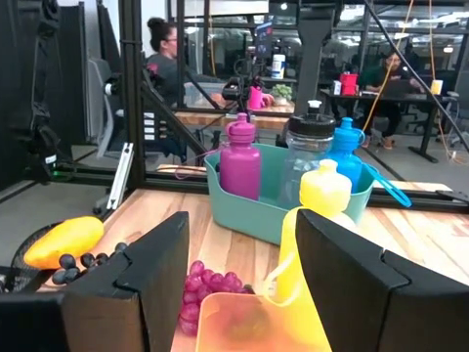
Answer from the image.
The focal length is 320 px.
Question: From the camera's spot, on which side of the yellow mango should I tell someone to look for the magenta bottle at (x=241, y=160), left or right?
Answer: right

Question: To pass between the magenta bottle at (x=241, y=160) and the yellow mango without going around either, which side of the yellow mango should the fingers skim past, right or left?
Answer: right

